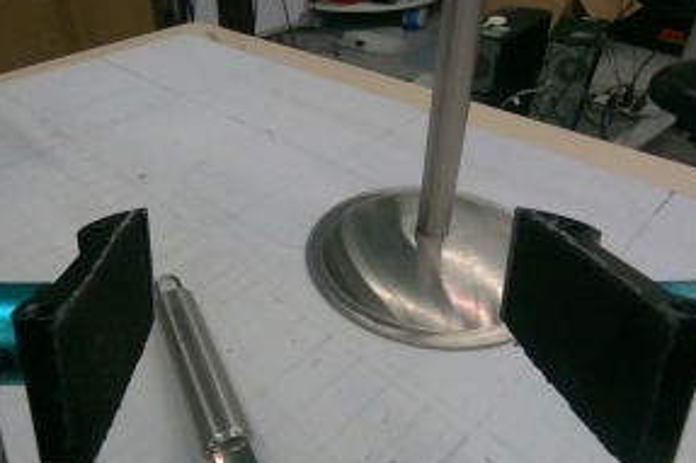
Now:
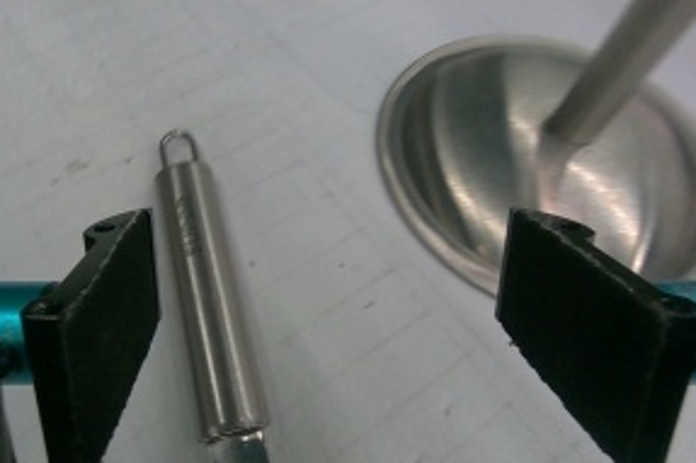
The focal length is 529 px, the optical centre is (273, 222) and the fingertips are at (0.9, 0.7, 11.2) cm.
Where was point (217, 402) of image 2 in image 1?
[210, 423]
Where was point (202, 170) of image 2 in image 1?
[186, 293]
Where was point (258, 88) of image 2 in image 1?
[219, 244]
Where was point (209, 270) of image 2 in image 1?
[197, 348]
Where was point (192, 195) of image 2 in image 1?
[180, 307]
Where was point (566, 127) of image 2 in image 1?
[428, 225]
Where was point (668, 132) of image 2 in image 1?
[495, 220]
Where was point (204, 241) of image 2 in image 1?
[193, 331]
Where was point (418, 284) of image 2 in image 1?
[350, 344]
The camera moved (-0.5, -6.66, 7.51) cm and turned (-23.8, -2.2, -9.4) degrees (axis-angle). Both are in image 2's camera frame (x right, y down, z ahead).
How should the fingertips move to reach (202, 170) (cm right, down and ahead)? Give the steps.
Same point in image 1: (186, 293)
Lens distortion: small
Corrected for the turn = (186, 293) rotated by (23.8, 2.2, 9.4) degrees = (212, 56)
Disparity in y = 56 − 170 = -114 px
Pixels from centre = 56 − 222 = -166 px
Depth = (focal length × move down − pixels from centre × move ahead) ÷ disparity = (529 × (-6.66) − (-166) × 7.51) ÷ (-114) = (-3523.14 − (-1246.66)) ÷ (-114) = -2276.48 ÷ (-114) = 20.0 cm
Right of the camera = (x − centre x) × depth ÷ focal length = (202 − 273) × 20.0 ÷ 529 = -2.7 cm
Down from the camera = (y − centre y) × depth ÷ focal length = (170 − 222) × 20.0 ÷ 529 = -2.0 cm
From the fingertips = (right, down, depth) − fingertips = (-2.7, -2.0, 20.0) − (0.9, 0.7, 11.2) = (-3.6, -2.7, 8.8) cm
Would closing now pinch that exact spot? no
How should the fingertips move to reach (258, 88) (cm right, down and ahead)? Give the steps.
Same point in image 1: (219, 244)
Lens distortion: small
Corrected for the turn = (219, 244) rotated by (23.8, 2.2, 9.4) degrees = (252, 7)
Disparity in y = 7 − 88 = -81 px
Pixels from centre = 7 − 222 = -215 px
Depth = (focal length × move down − pixels from centre × move ahead) ÷ disparity = (529 × (-6.66) − (-215) × 7.51) ÷ (-81) = (-3523.14 − (-1614.65)) ÷ (-81) = -1908.49 ÷ (-81) = 23.6 cm
Right of the camera = (x − centre x) × depth ÷ focal length = (258 − 273) × 23.6 ÷ 529 = -0.7 cm
Down from the camera = (y − centre y) × depth ÷ focal length = (88 − 222) × 23.6 ÷ 529 = -6.0 cm
From the fingertips = (right, down, depth) − fingertips = (-0.7, -6.0, 23.6) − (0.9, 0.7, 11.2) = (-1.6, -6.7, 12.4) cm
Would closing now pinch that exact spot? no
